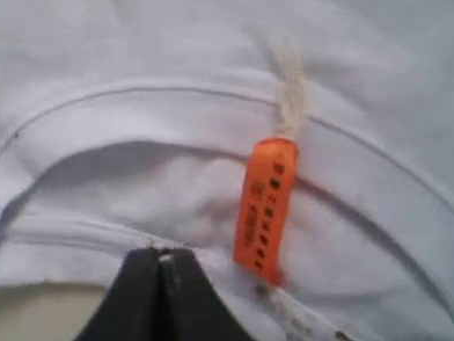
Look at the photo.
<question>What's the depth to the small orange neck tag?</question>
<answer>0.159 metres</answer>
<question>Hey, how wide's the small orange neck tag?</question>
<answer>0.014 metres</answer>
